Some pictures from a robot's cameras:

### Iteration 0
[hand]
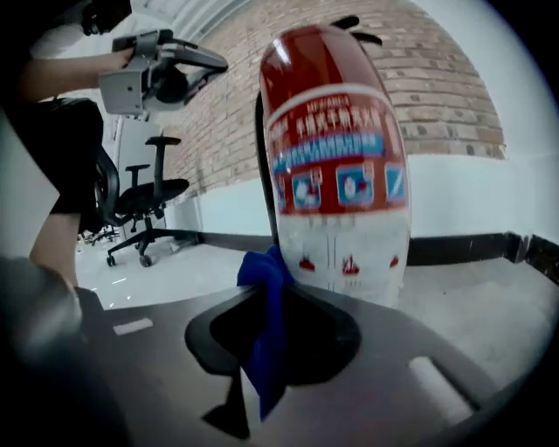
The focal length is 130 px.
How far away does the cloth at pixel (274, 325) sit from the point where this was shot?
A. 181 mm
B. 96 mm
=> B
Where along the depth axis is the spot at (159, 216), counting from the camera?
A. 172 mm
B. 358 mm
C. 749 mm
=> C

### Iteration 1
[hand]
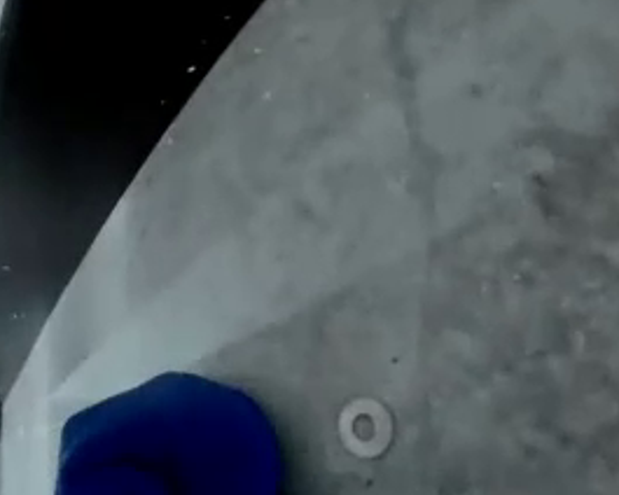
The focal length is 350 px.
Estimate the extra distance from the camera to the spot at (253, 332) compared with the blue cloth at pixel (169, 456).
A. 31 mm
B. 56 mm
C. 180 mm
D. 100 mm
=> A
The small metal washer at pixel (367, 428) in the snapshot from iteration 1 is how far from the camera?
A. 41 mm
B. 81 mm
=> B
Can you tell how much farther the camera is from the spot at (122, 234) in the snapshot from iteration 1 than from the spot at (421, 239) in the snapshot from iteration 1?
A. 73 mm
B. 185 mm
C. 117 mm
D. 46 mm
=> C
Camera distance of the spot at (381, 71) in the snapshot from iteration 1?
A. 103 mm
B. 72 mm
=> A
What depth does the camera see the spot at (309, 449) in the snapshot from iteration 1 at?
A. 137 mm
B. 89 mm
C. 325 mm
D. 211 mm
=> B
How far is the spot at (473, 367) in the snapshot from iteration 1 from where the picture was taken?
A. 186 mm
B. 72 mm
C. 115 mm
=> B
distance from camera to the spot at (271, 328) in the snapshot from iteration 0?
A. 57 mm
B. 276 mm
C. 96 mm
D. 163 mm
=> C
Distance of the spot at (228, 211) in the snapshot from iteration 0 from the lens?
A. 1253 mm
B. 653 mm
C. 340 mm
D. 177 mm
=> B
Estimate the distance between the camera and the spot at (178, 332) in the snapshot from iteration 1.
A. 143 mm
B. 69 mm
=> A
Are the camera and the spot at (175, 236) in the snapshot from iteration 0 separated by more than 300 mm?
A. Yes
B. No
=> A
